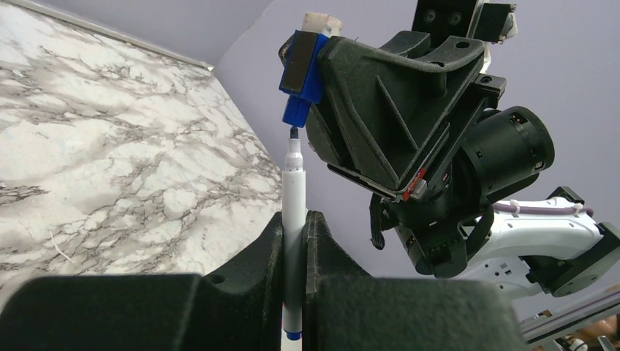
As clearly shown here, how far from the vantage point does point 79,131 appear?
16.58 inches

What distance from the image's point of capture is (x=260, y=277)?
0.244 feet

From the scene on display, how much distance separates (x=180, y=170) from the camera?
0.54 m

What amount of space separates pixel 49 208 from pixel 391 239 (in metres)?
0.69

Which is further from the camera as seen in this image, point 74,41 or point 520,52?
point 520,52

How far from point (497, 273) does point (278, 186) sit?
50.1 cm

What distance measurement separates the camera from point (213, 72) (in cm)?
95.5

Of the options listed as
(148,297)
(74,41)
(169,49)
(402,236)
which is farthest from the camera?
(169,49)

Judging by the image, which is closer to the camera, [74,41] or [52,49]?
[52,49]

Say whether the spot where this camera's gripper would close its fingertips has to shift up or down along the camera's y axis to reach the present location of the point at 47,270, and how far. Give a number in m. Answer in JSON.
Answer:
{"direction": "down", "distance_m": 0.068}

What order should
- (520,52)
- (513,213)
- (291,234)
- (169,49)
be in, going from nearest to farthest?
(291,234) → (513,213) → (520,52) → (169,49)

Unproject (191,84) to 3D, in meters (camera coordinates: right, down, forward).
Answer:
(-0.291, -0.227, 0.753)

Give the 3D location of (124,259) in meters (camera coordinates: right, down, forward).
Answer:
(-0.218, 0.093, 0.364)

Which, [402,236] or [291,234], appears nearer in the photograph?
[291,234]

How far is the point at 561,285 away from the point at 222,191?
534 millimetres

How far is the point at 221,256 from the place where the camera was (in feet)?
1.60

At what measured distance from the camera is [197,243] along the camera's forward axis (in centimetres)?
46.5

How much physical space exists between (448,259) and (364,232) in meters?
0.57

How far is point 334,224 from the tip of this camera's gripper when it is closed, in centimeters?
72.3

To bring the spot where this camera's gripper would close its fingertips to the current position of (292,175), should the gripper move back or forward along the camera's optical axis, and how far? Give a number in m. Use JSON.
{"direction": "back", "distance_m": 0.033}

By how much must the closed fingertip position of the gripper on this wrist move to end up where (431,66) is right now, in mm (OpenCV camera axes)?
(64, -72, 2)

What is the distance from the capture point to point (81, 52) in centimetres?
52.0

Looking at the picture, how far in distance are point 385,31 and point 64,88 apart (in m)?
0.66

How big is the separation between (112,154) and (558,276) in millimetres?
616

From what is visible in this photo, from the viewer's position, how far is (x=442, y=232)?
271mm

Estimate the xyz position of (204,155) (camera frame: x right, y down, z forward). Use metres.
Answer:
(-0.212, -0.047, 0.617)

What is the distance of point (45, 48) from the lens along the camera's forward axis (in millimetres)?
465
